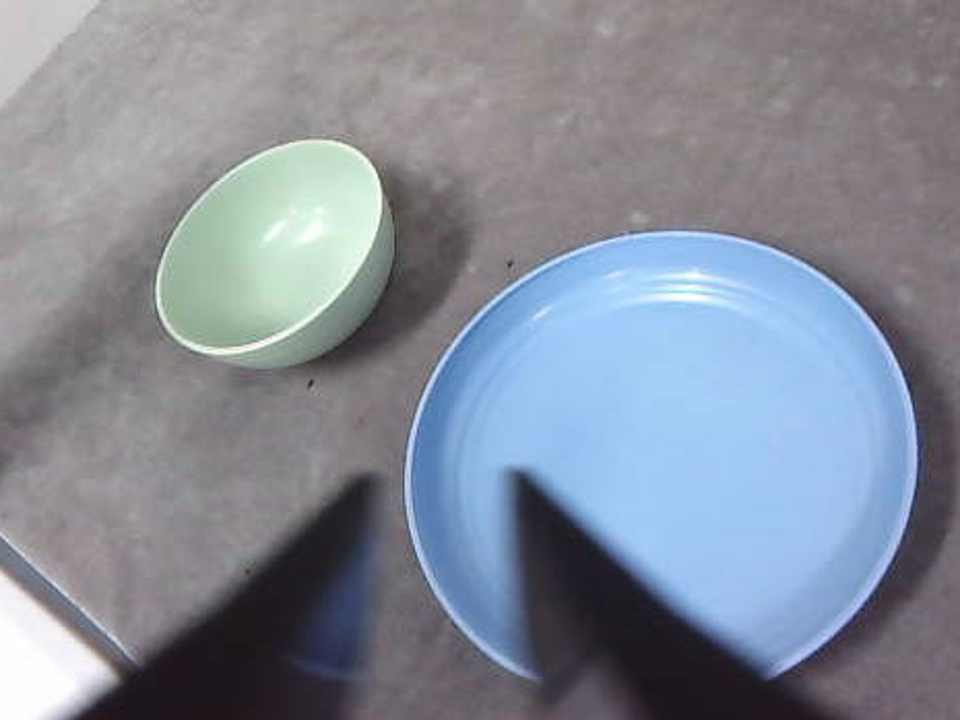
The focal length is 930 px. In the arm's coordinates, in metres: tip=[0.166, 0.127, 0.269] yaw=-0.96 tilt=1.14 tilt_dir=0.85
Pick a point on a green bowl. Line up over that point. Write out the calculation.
Green bowl: at (277, 265)
Spot straight below the gripper: below the image
Gap right in the image ≈ -0.213 m
Gap up in the image ≈ 0.301 m
Image right, in the arm's axes = (cos(yaw), sin(yaw)) = (cos(-0.96), sin(-0.96)) = (0.574, -0.819)
Image up, in the arm's axes = (-sin(yaw), cos(yaw)) = (0.819, 0.574)
Move = gap right * image right + gap up * image up = -0.213 * (0.574, -0.819) + 0.301 * (0.819, 0.574) = (0.124, 0.347) m
New position = tip + move = (0.166, 0.127) + (0.124, 0.347) = (0.290, 0.474) m
Distance to move = sqrt(0.124^2 + 0.347^2) = 0.368 m
Lined up before the move (within 0.02 m)? 0.368 >= 0.02, so no
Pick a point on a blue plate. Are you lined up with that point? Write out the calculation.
Blue plate: at (690, 384)
Spot straight below the gripper: below the image
Gap right in the image ≈ 0.001 m
Gap up in the image ≈ 0.164 m
Image right, in the arm's axes = (cos(yaw), sin(yaw)) = (cos(-0.96), sin(-0.96)) = (0.574, -0.819)
Image up, in the arm's axes = (-sin(yaw), cos(yaw)) = (0.819, 0.574)
Move = gap right * image right + gap up * image up = 0.001 * (0.574, -0.819) + 0.164 * (0.819, 0.574) = (0.135, 0.093) m
New position = tip + move = (0.166, 0.127) + (0.135, 0.093) = (0.301, 0.220) m
Distance to move = sqrt(0.135^2 + 0.093^2) = 0.164 m
Lined up (within 0.02 m)? 0.164 >= 0.02, so no
